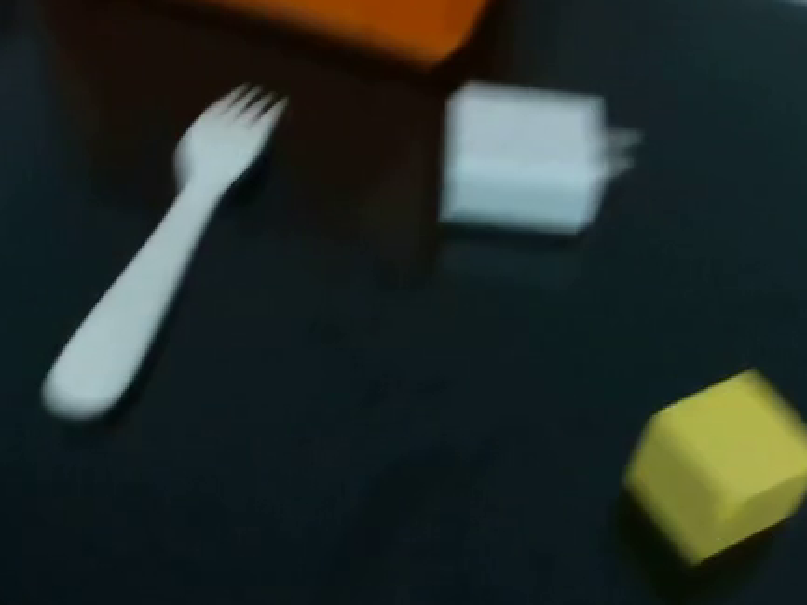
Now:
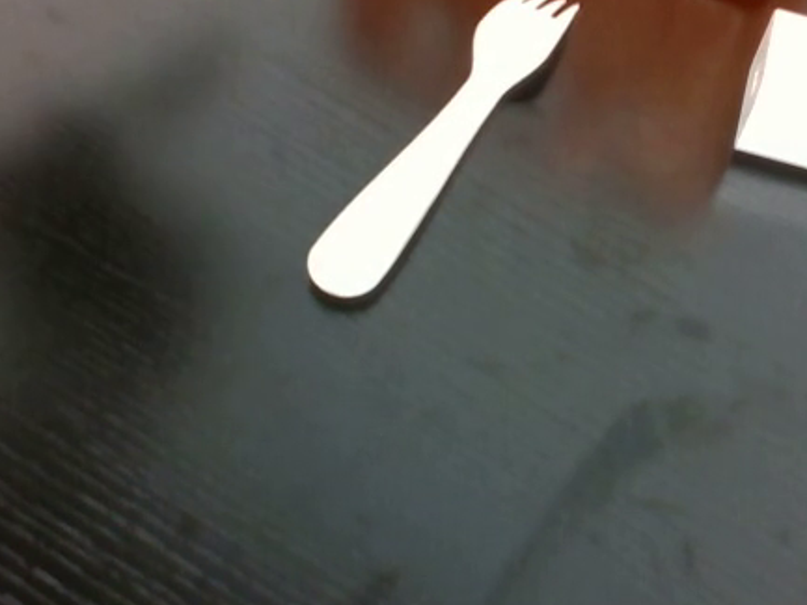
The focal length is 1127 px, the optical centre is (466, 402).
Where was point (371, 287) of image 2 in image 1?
[113, 404]
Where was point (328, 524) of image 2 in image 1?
out of view
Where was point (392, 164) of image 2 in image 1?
[121, 277]
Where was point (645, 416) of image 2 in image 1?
[401, 474]
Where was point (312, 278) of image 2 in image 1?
[48, 406]
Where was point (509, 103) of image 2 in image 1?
[230, 202]
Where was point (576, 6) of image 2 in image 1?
[281, 104]
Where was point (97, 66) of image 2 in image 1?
out of view
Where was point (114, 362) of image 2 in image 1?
out of view
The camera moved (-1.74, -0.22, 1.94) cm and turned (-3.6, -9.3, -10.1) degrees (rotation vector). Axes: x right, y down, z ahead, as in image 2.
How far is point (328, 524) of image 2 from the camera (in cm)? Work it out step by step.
In image 1: out of view, so can't triangulate
Estimated depth ~ 29.7 cm
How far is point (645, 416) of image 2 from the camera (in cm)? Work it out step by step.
In image 1: (401, 474)
Lens distortion: small
Without the rotation = (401, 474) rotated by (3.6, 9.3, 10.1) degrees = (578, 407)
Shift in x = 578 - 645 = -67 px
Pixels from centre = 578 - 466 = 112 px
Depth = (focal length * move right - pixels from centre * move ahead) / shift = (1127 * (-1.74) - 112 * 1.94) / (-67) = (-1960.98 - 217.28) / (-67) = -2178.26 / (-67) = 32.5 cm
